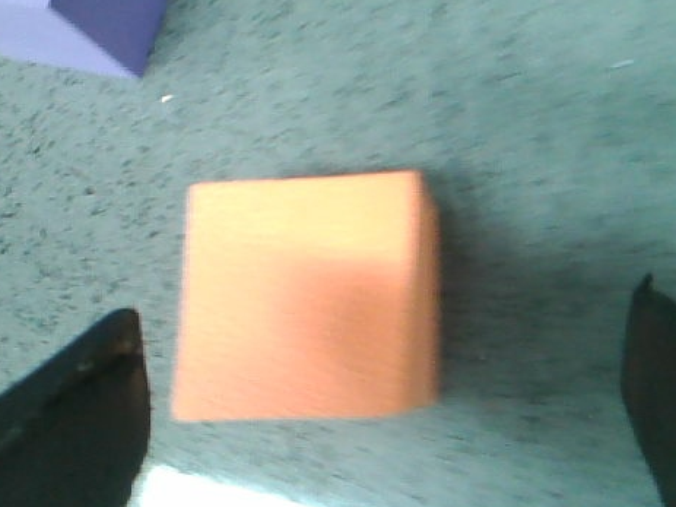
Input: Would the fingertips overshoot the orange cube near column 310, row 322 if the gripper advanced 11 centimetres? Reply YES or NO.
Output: YES
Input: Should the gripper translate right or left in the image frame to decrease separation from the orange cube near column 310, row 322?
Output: left
